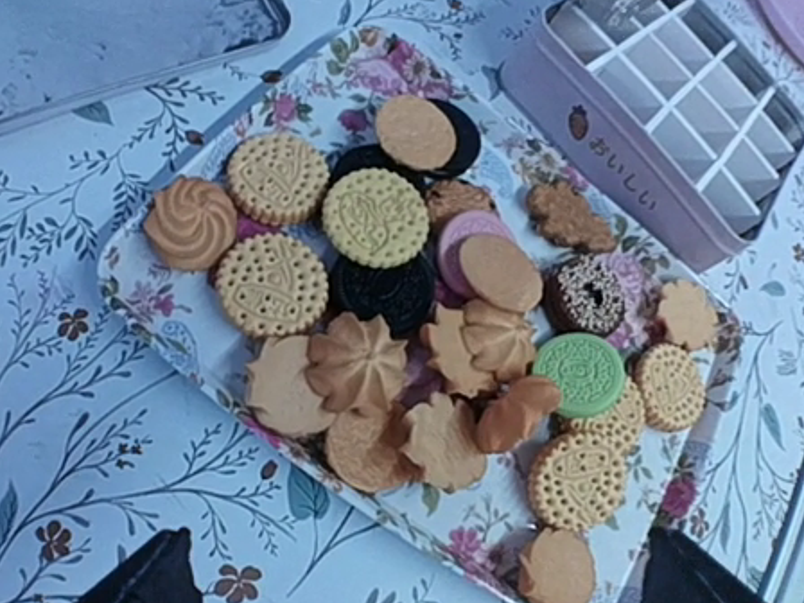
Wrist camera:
Prompt: Compared to the floral tray at 478,528, is the golden cookie at 374,212 down or up on screen?
Response: up

Prompt: Could you check whether the gripper is right or left of the golden cookie at 374,212 in this image?
Response: right

Prompt: In this view, is the floral tray at 478,528 located to the left of the fingertips? Reply YES or NO.
Response: NO

Prompt: If I nudge the gripper to the left, will it move toward the flower-shaped cookie at 358,361? Reply YES or NO.
Response: YES

